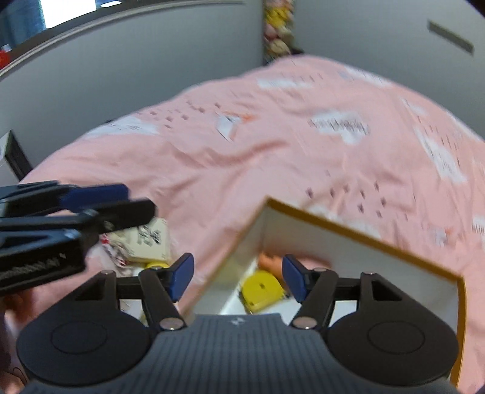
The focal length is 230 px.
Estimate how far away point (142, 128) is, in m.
0.453
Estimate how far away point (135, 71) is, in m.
1.130
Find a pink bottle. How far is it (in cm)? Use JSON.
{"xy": [271, 261], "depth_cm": 30.5}
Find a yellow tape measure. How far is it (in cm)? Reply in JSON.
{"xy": [262, 291], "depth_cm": 28.2}
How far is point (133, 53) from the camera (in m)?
1.042
